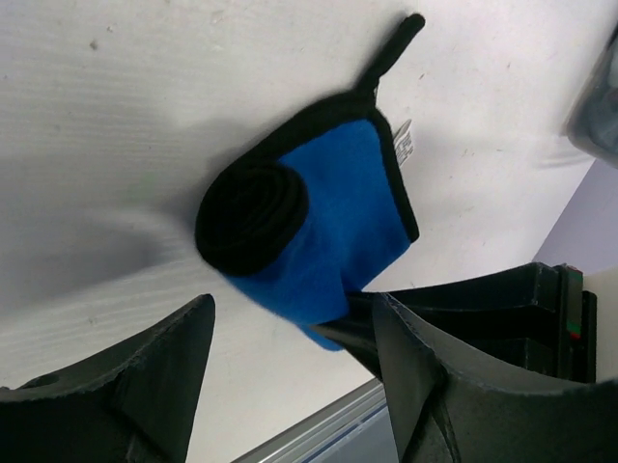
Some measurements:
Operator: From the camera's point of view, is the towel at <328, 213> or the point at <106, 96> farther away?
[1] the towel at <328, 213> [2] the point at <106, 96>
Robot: 1
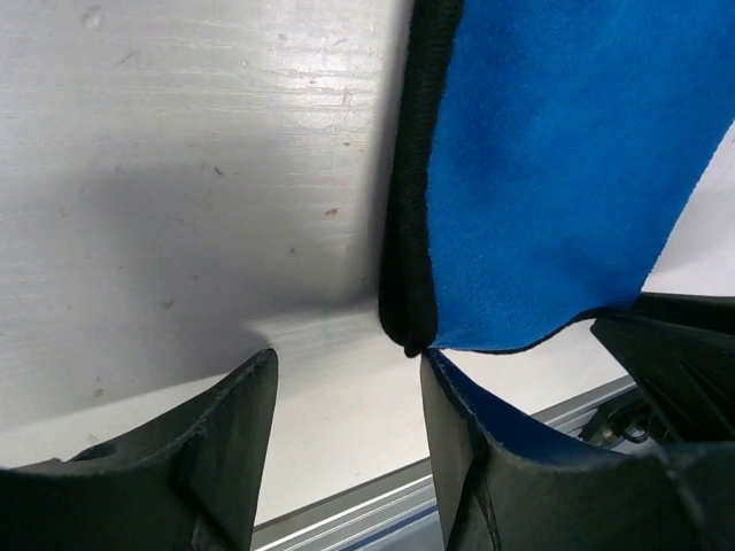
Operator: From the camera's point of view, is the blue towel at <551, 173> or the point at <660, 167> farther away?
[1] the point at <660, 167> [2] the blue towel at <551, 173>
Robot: 1
